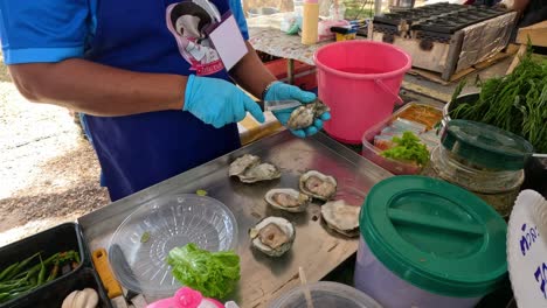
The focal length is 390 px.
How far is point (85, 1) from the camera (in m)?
0.727
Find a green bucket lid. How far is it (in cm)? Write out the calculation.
Position in the image: (435, 236)
Edges: (366, 200), (505, 272)
Apparent span = √((505 − 366)² + (272 − 200)²) = 157 px
Physical span ≈ 20.5 cm
Depth = focal length × physical span / apparent span = 390 × 20.5 / 157 = 50.9 cm
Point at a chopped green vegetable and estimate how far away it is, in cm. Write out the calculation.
Position in the image: (206, 270)
Edges: (167, 257), (237, 280)
Apparent span = √((237 − 167)² + (280 − 257)²) = 74 px
Physical span ≈ 11.4 cm
Depth = focal length × physical span / apparent span = 390 × 11.4 / 74 = 60.1 cm
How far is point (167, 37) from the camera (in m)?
0.852
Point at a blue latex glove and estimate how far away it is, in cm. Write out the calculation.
Position in the image: (219, 102)
Edges: (185, 92), (263, 116)
Apparent span = √((263 − 185)² + (116 − 92)²) = 82 px
Physical span ≈ 17.8 cm
Depth = focal length × physical span / apparent span = 390 × 17.8 / 82 = 84.7 cm
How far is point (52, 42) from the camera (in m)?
0.698
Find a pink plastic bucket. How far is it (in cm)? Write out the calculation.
Position in the image: (359, 84)
Edges: (337, 139), (375, 42)
Apparent span = √((375 − 337)² + (139 − 42)²) = 104 px
Physical span ≈ 26.1 cm
Depth = focal length × physical span / apparent span = 390 × 26.1 / 104 = 97.9 cm
